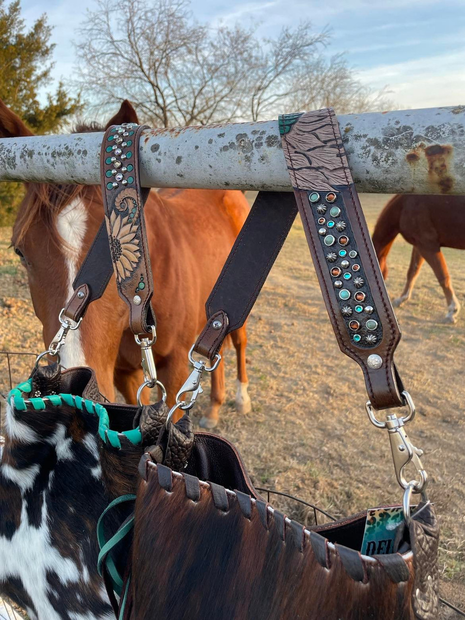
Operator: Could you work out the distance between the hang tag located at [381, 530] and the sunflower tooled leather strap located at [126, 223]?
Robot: 39.2 cm.
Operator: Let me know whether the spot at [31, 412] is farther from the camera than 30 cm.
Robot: Yep.
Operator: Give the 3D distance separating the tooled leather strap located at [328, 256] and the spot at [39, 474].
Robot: 39.0 cm.
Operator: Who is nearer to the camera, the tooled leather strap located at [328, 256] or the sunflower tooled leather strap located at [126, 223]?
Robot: The tooled leather strap.
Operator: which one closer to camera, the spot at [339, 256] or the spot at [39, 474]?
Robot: The spot at [339, 256].
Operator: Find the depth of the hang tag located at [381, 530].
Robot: 47.8 cm.
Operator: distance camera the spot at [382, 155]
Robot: 48.1 cm.
